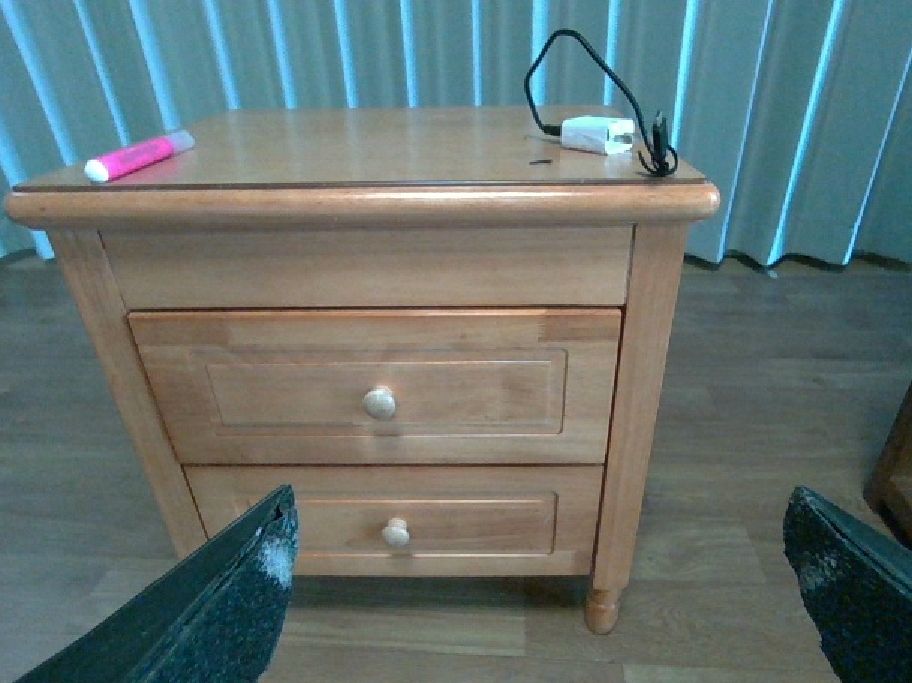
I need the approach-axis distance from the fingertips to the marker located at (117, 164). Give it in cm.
36.1

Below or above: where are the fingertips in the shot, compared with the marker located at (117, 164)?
below

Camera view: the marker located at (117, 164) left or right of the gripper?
left

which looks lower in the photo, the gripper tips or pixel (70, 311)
the gripper tips

